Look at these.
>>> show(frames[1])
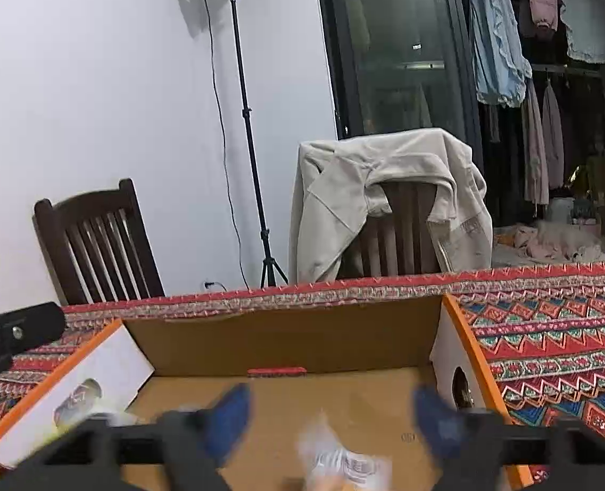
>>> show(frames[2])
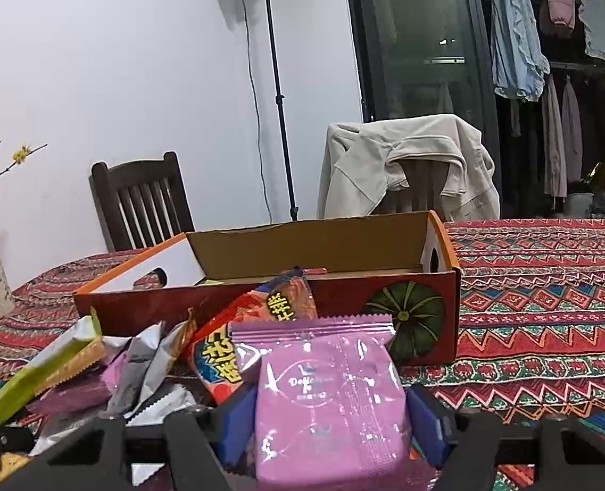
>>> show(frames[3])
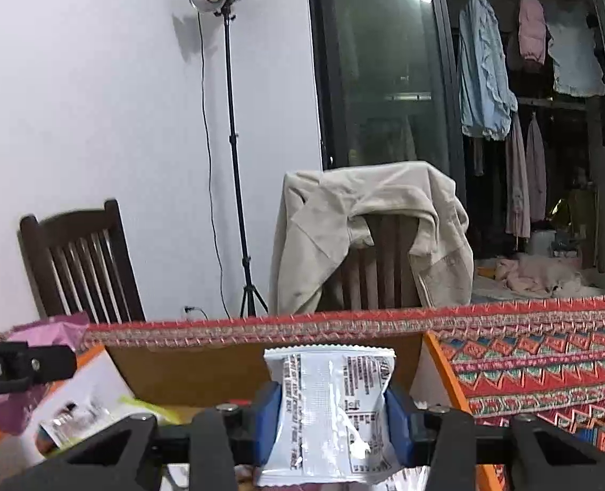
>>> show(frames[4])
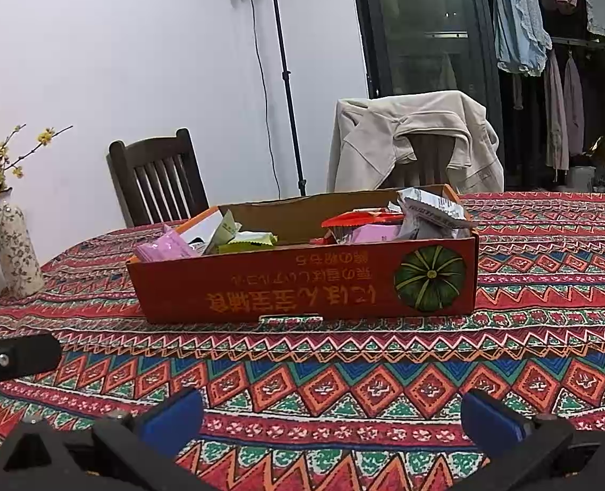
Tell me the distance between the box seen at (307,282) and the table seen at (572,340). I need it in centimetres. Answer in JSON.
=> {"estimate_cm": 22}
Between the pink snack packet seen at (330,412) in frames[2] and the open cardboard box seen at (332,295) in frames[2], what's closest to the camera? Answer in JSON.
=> {"estimate": "pink snack packet"}
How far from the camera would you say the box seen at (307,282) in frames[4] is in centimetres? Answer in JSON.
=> {"estimate_cm": 33}
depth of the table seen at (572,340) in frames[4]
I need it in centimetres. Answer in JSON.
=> {"estimate_cm": 24}
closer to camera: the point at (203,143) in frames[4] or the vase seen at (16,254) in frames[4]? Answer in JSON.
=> {"estimate": "vase seen at (16,254) in frames[4]"}
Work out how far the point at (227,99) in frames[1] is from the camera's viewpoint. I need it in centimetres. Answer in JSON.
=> {"estimate_cm": 170}
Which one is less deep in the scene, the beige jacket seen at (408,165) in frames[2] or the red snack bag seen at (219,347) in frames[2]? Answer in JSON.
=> {"estimate": "red snack bag"}
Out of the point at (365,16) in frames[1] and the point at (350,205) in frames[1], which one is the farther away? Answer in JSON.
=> {"estimate": "point at (365,16) in frames[1]"}
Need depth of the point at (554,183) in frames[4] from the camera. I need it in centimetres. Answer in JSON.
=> {"estimate_cm": 301}
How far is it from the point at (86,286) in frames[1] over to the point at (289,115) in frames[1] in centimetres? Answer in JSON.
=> {"estimate_cm": 122}
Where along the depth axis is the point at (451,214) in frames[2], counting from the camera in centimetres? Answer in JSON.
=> {"estimate_cm": 116}
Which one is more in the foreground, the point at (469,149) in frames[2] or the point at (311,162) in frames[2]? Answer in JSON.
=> {"estimate": "point at (469,149) in frames[2]"}
